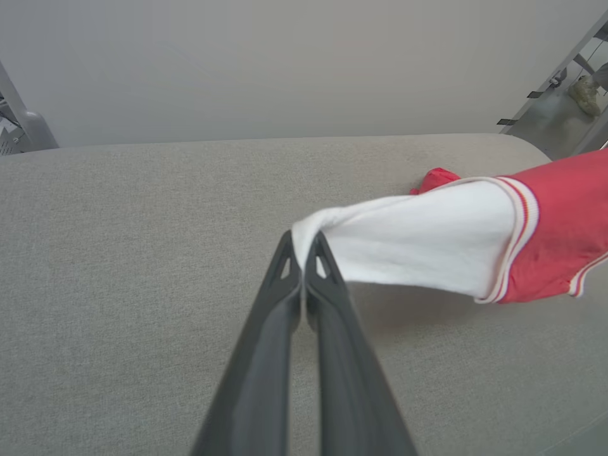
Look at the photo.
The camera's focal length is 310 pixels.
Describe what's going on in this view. A dark gripper is at a piece of red and white fabric over a grey table with a rounded corner. The fabric stretches from the fingertips out past the right edge of the frame. Behind the table is a plain grey surface, with some metal structure at the upper corners.
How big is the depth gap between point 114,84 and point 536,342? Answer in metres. 0.159 meters
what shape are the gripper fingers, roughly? Long and tapered, narrowing toward the tips
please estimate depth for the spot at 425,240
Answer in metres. 0.139 meters
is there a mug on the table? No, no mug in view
